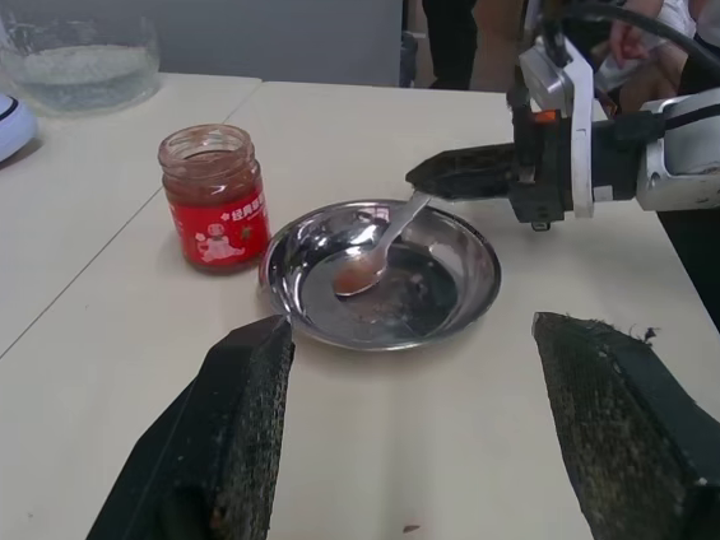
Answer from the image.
> Estimate the distance that separates pixel (x=645, y=255) and pixel (x=238, y=153). Give it in millimeters.
273 mm.
> Estimate the distance that separates the spoon at (x=379, y=245) and pixel (x=376, y=311). Give it in millimeters.
56 mm.
> Estimate the distance that separates pixel (x=343, y=434) and pixel (x=31, y=91). Give it in millimeters.
528 mm.
> Estimate the distance that separates pixel (x=604, y=494) and pixel (x=203, y=147). Give it in millimeters.
291 mm.
> I want the depth gap: how far behind pixel (x=238, y=153) is the spoon at (x=379, y=245)? Give it in millimeters.
44 mm.
> Between pixel (x=31, y=91) and pixel (x=203, y=147), what's closest to the camera?
Pixel (x=203, y=147).
> Work out how far pixel (x=343, y=434) is from the camera's viewpoint. Give it in millimeters.
232 mm.
> From this vantage point, how far off is pixel (x=376, y=311)? Give it in millimeters.
294 mm.
